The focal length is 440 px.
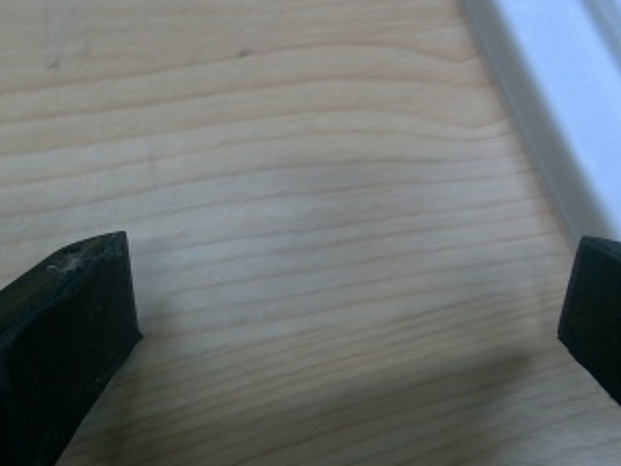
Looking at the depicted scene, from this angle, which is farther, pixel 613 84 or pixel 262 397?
pixel 613 84

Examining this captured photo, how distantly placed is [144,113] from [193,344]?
2.62 inches

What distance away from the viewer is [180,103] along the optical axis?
126 mm

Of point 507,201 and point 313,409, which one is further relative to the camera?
point 507,201

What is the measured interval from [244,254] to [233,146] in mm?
32

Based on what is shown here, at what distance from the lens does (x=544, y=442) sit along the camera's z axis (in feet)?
0.314

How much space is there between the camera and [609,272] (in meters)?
0.076

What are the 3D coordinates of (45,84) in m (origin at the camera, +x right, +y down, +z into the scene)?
(-0.076, -0.043, 0.126)

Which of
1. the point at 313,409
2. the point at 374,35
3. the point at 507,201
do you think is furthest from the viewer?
the point at 374,35

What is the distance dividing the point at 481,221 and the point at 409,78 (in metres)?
0.050

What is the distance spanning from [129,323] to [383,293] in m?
0.057

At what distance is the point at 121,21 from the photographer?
0.137 meters

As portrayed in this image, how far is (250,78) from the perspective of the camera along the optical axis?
13.1 cm

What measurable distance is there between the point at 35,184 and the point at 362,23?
107 millimetres

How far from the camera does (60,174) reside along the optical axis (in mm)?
115

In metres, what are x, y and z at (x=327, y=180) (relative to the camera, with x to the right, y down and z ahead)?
(0.005, -0.014, 0.119)

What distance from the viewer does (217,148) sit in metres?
0.121

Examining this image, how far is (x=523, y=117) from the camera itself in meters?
0.131

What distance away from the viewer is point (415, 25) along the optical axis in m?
0.144

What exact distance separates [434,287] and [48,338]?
82mm

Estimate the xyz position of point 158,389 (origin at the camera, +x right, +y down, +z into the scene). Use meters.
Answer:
(-0.033, 0.034, 0.096)

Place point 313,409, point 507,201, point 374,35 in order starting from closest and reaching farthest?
point 313,409
point 507,201
point 374,35
